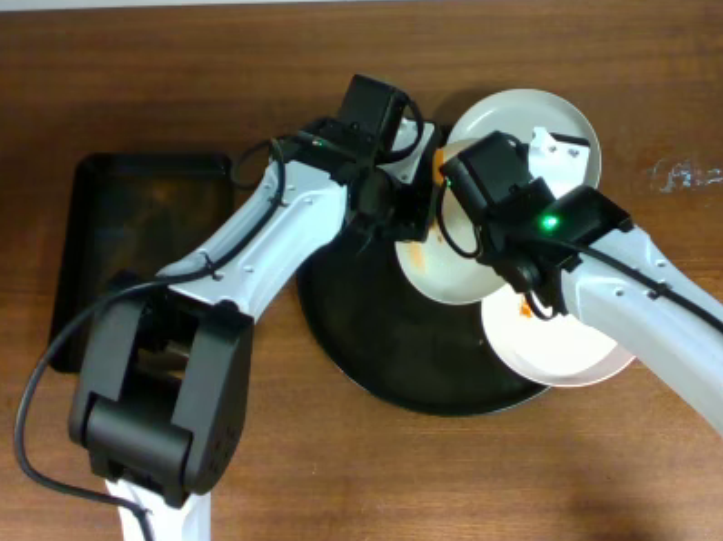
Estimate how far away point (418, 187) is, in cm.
82.5
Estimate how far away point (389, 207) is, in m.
0.792
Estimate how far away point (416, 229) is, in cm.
81.9
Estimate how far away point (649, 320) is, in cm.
50.9
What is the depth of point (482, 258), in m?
0.762
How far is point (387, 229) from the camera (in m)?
0.831
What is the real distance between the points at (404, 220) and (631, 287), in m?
0.338
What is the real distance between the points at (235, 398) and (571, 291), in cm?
23.0
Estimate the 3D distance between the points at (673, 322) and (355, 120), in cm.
34.1
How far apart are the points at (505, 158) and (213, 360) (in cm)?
27.2
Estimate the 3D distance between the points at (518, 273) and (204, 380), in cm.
22.6
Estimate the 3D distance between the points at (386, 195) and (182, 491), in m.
0.349
